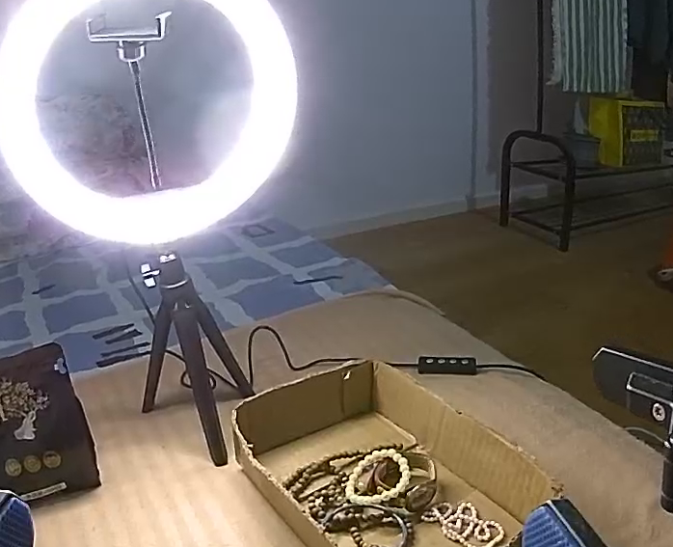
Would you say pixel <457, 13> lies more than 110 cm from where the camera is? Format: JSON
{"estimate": true}

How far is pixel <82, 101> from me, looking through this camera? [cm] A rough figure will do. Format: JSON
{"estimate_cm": 116}

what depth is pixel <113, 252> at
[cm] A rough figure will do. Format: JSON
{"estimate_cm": 117}

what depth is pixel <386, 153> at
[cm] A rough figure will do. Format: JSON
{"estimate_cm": 215}

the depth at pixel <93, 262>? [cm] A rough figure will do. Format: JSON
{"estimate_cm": 111}

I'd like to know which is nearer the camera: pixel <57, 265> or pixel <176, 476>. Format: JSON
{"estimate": "pixel <176, 476>"}

